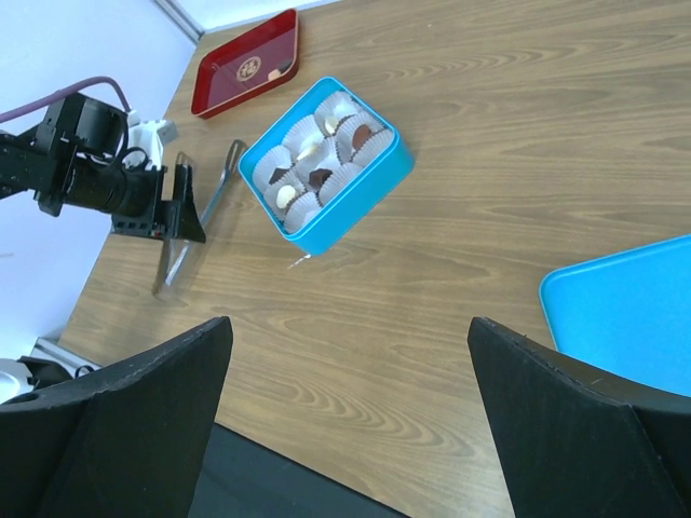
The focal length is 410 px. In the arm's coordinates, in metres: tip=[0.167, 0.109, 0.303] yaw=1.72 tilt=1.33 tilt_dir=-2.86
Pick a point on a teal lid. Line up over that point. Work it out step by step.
Teal lid: pixel (637, 314)
Spot straight below the gripper: (472, 373)
Offset right in the picture ≈ 0.144 m
Offset up in the picture ≈ 0.036 m
Picture right, in the arm's axes = (cos(yaw), sin(yaw)) = (cos(1.72), sin(1.72)) = (-0.149, 0.989)
Picture up, in the arm's axes = (-sin(yaw), cos(yaw)) = (-0.989, -0.149)
Move = offset right × picture right + offset up × picture up = 0.144 × (-0.149, 0.989) + 0.036 × (-0.989, -0.149) = (-0.057, 0.137) m
Goal = tip + move = (0.167, 0.109) + (-0.057, 0.137) = (0.110, 0.246) m
Length of the move = √((-0.057)² + 0.137²) = 0.148 m
Lined up before moving (within 0.02 m)? 0.148 ≥ 0.02, so no
